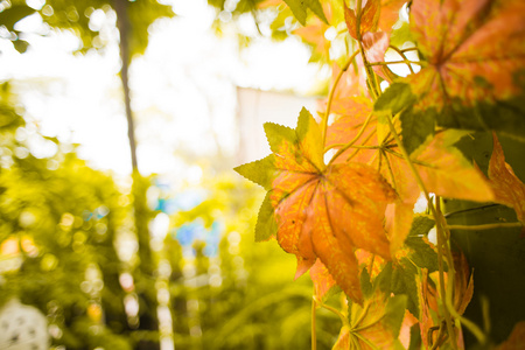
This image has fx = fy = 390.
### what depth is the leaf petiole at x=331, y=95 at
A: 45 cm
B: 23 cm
B

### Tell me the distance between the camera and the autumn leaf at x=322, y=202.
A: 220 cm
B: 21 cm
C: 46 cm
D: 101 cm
B

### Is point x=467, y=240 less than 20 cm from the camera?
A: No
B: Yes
A

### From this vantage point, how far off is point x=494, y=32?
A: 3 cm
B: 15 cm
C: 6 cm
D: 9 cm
B

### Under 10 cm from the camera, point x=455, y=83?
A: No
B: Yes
A

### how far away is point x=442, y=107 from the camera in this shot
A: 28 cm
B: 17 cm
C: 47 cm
B

